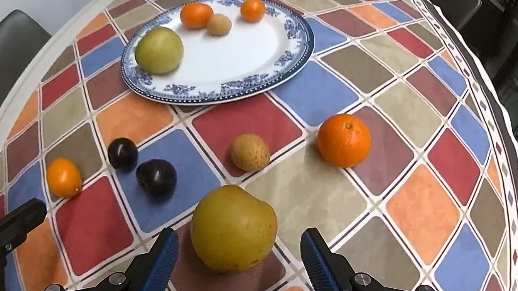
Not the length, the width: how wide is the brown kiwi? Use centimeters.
2.6 centimetres
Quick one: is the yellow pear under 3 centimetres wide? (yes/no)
no
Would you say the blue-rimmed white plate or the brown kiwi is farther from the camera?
the blue-rimmed white plate
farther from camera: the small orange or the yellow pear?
the small orange
